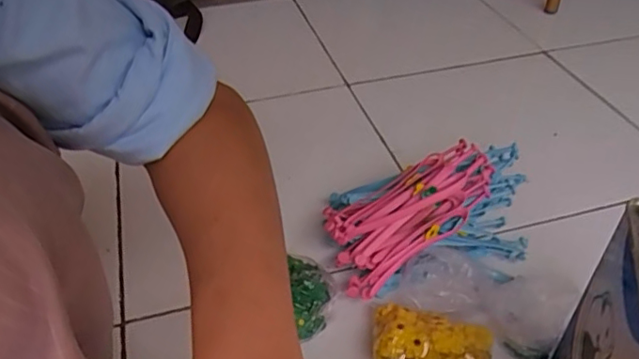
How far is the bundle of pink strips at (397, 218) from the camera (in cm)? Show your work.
Edges: (336, 257), (490, 179)
Physical span ~ 20.9 cm
Span in pixels = sqrt((490 - 336)**2 + (257 - 179)**2) = 173 px
Focal length ~ 560 px
Depth = focal length * physical span / span in pixels = 560 * 20.9 / 173 = 67.7 cm
